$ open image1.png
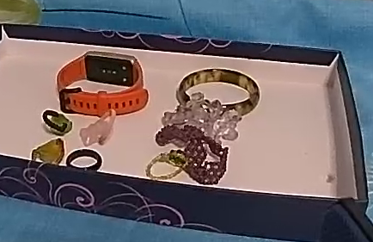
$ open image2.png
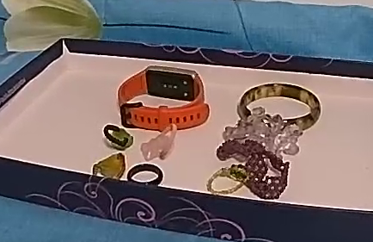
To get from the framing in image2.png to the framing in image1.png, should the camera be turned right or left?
right
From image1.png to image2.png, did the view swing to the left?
yes
